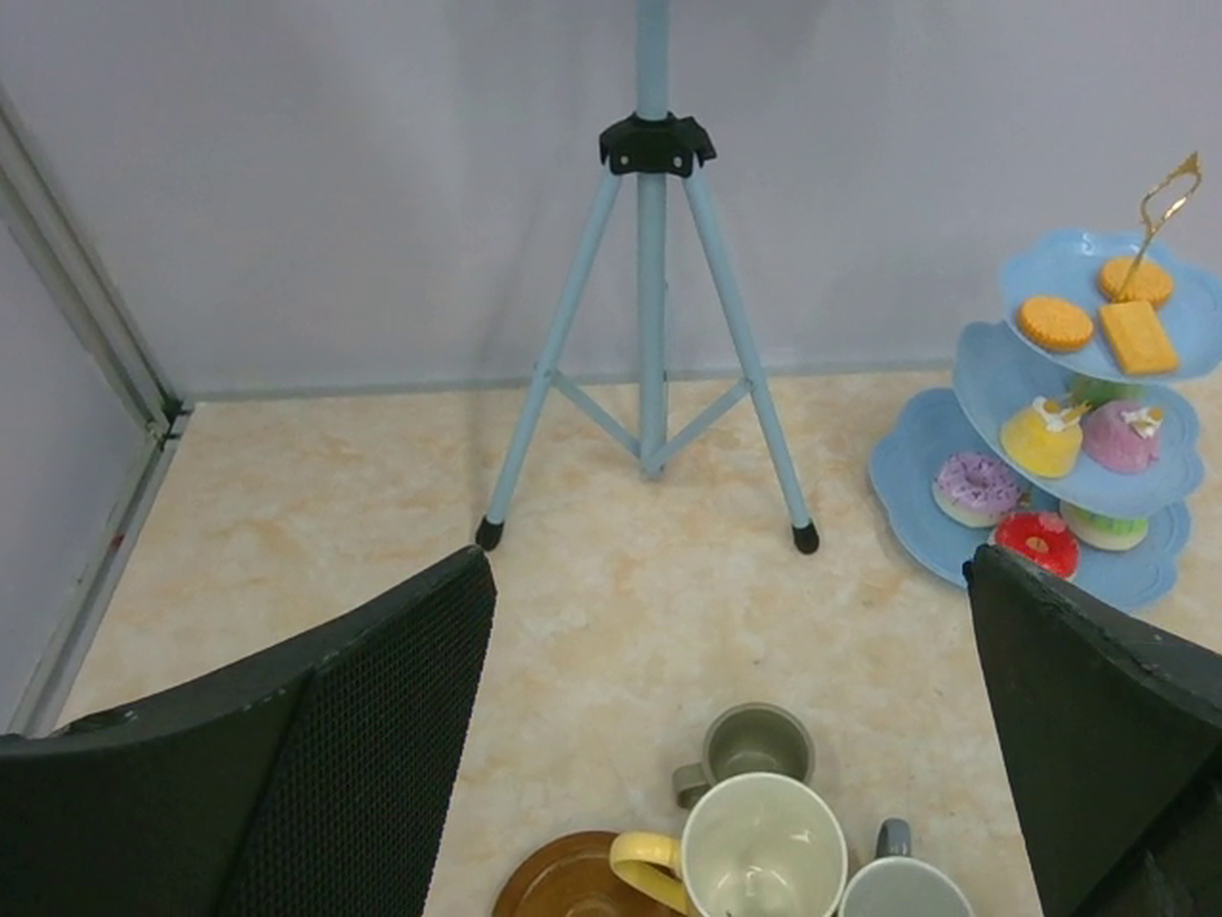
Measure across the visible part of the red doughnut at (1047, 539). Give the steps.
Physical span ≈ 5.7 cm
Edge pixels: (1007, 519), (1077, 555)
Span in pixels = sqrt((1077 - 1007)^2 + (555 - 519)^2) = 79 px
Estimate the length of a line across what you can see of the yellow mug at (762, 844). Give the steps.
Physical span ≈ 11.7 cm
Edge pixels: (611, 844), (844, 844)
Span in pixels = 844 - 611 = 233 px
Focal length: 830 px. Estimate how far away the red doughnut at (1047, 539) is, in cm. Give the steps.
Depth = focal length * physical span / span in pixels = 830 * 5.7 / 79 = 59.9 cm
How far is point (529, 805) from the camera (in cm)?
50.4
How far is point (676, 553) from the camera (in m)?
0.647
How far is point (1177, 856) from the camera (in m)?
0.081
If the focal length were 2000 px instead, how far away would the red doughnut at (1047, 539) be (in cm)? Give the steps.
Depth = focal length * physical span / span in pixels = 2000 * 5.7 / 79 = 144.3 cm
